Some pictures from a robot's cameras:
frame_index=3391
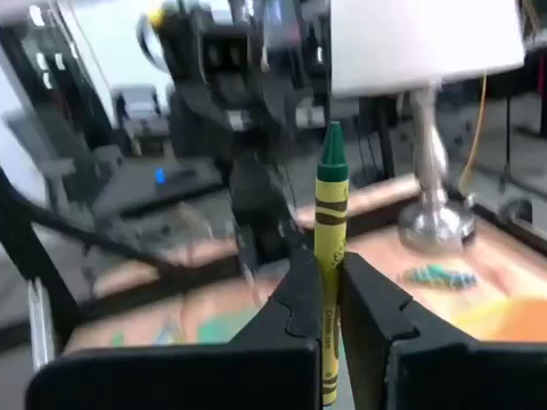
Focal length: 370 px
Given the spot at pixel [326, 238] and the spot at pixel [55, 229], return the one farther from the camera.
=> The spot at pixel [55, 229]
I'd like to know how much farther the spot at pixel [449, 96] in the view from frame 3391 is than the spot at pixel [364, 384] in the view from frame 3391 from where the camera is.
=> ~131.4 inches
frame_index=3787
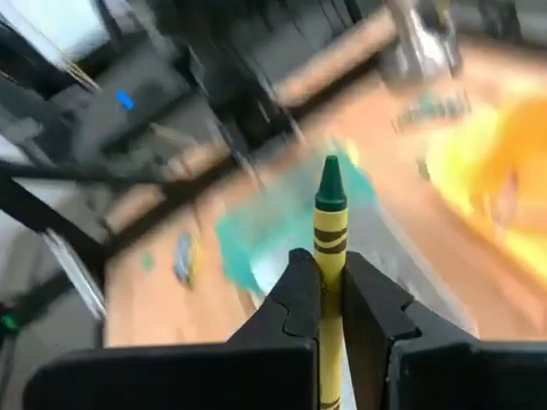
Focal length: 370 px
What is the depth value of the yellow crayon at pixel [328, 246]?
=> ~3.6 inches
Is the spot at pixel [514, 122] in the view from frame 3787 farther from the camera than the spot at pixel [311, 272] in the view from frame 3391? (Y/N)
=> Y
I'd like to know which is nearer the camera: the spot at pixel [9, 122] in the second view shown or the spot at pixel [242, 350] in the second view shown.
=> The spot at pixel [242, 350] in the second view shown
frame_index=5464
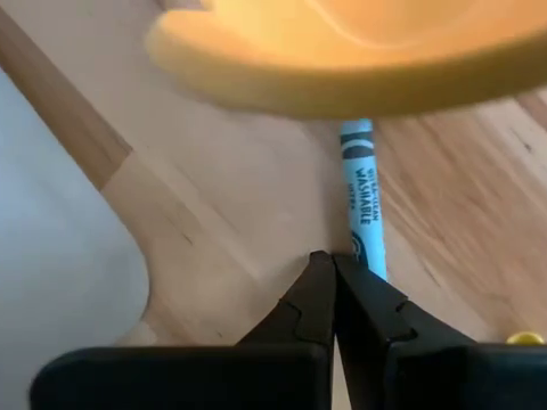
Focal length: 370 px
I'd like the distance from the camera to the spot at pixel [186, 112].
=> ~4.4 inches
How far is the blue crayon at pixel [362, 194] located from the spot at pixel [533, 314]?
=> ~2.2 inches
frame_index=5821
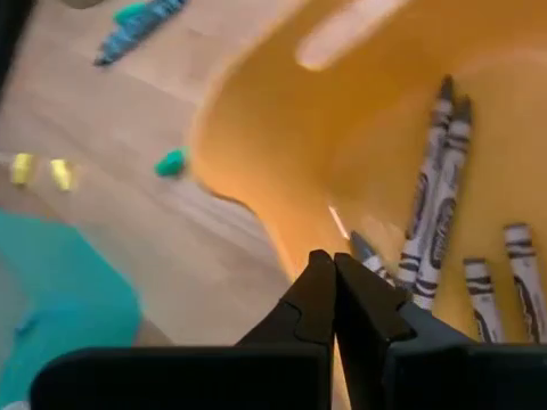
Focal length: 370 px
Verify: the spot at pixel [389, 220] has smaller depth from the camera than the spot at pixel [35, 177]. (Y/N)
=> Y
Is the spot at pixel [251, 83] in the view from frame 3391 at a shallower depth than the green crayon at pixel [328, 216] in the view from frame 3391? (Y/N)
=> N
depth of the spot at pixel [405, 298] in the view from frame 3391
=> ~2.9 inches
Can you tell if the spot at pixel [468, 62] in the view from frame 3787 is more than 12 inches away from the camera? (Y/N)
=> Y
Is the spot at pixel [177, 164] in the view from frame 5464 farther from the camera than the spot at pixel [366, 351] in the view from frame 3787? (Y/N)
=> Y
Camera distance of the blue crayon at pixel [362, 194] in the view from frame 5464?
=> ~3.7 inches
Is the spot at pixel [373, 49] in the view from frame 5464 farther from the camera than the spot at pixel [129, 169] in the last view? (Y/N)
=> N
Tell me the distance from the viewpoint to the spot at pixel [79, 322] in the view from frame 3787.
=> ~24.4 inches
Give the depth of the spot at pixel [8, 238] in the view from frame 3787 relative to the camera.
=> ~130.0 inches
